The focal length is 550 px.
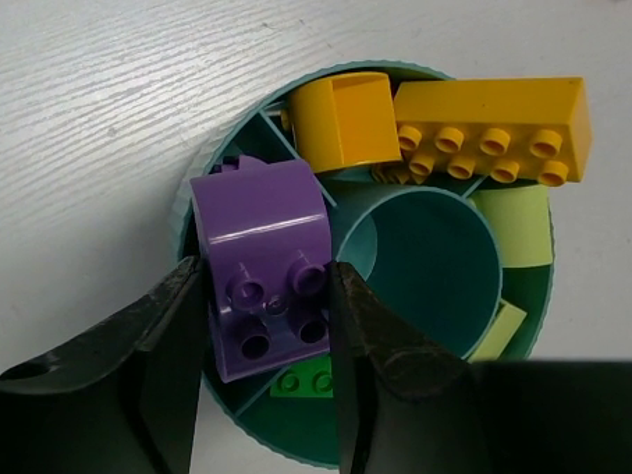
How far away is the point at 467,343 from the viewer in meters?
0.187

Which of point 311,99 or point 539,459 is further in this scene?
point 311,99

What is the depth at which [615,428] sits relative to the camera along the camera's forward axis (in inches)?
1.29

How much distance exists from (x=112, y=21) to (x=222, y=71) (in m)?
0.055

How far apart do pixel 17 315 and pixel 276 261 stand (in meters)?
0.170

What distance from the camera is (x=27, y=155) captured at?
239 mm

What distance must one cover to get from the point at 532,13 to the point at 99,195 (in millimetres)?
263

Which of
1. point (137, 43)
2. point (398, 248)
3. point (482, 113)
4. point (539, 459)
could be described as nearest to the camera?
point (539, 459)

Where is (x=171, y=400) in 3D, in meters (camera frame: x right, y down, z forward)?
(-0.026, 0.030, 0.099)

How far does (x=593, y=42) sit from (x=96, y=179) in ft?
0.985

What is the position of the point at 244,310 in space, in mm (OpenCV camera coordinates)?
(-18, 18, 136)

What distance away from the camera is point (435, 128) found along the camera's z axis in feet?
0.631

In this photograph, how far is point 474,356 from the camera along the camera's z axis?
0.218 meters

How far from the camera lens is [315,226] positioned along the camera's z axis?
5.40 inches

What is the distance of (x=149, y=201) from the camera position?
25.9 cm

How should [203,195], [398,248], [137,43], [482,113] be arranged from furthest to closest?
1. [137,43]
2. [398,248]
3. [482,113]
4. [203,195]

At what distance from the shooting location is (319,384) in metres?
0.247

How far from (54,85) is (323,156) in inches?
5.44

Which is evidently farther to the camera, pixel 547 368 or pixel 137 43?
pixel 137 43

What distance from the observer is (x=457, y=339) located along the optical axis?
0.191 m

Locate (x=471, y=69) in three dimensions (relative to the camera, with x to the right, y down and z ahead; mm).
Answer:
(88, -95, 309)

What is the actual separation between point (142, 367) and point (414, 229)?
143 millimetres

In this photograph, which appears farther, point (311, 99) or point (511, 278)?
point (511, 278)
